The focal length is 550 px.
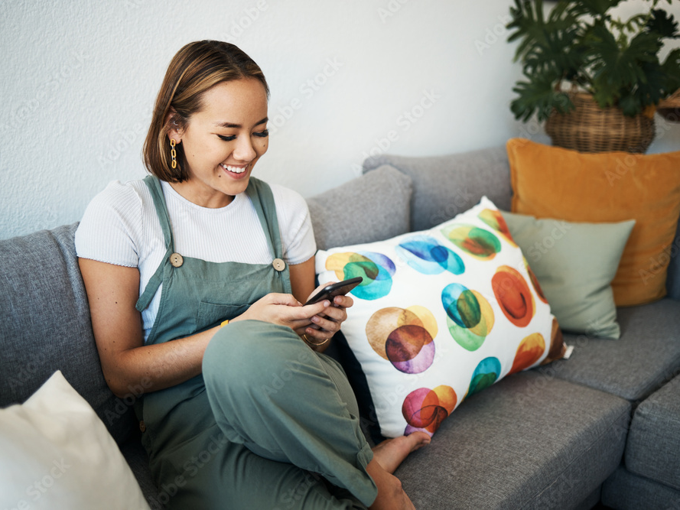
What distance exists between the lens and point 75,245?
40.9 inches

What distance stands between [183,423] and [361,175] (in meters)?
1.02

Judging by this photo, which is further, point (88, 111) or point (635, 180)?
point (635, 180)

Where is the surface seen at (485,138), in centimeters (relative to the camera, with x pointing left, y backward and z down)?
(-64, -241, -51)

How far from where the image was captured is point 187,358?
3.33 feet

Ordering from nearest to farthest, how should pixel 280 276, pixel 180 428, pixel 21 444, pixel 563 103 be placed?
pixel 21 444, pixel 180 428, pixel 280 276, pixel 563 103

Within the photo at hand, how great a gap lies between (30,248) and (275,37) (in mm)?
915

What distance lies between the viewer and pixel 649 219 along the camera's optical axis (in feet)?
5.93

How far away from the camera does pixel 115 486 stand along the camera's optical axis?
732 mm

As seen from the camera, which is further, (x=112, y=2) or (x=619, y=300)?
(x=619, y=300)

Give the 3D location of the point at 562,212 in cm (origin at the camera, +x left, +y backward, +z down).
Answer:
(-74, -183, -14)

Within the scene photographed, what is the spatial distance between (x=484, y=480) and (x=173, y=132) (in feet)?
3.02

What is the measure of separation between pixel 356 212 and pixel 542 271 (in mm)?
627

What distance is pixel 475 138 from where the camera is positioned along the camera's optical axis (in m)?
2.35

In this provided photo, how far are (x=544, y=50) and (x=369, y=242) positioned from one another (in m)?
1.31

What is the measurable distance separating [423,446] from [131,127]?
1000mm

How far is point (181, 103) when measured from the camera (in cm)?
108

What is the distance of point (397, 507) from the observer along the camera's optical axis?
3.11 feet

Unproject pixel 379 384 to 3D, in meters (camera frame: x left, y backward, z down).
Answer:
(-0.08, -1.19, 0.28)

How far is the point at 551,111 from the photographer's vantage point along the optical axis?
7.45 feet

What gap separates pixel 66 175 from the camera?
1236 mm

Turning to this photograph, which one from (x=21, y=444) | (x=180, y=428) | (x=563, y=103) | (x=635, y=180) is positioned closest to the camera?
(x=21, y=444)

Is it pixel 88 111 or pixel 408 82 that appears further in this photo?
pixel 408 82
